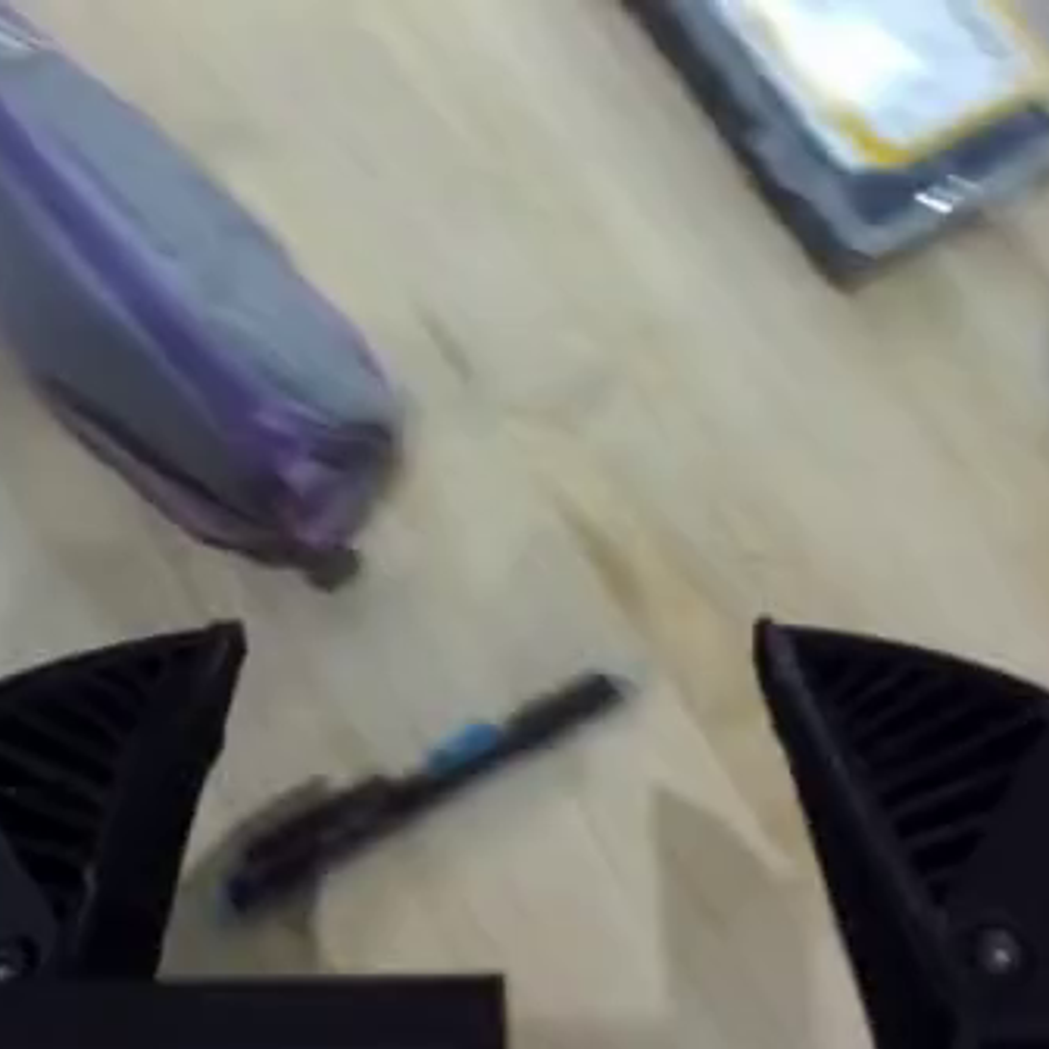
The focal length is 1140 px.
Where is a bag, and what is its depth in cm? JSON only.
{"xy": [104, 266], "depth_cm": 27.7}
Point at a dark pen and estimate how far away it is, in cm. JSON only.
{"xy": [413, 791], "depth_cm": 33.4}
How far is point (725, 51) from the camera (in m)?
0.404
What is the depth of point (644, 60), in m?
0.434
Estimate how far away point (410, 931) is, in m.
0.327
